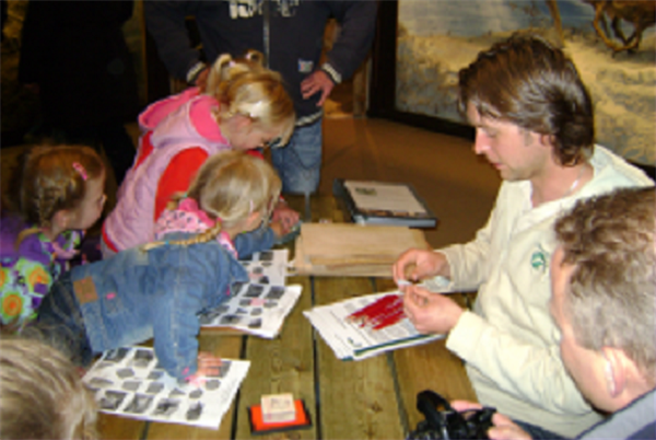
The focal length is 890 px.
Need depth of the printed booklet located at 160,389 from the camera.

Around 167cm

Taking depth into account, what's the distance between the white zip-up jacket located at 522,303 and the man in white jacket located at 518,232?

Around 16cm

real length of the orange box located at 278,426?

Around 10cm

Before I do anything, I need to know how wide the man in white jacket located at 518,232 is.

Around 51cm

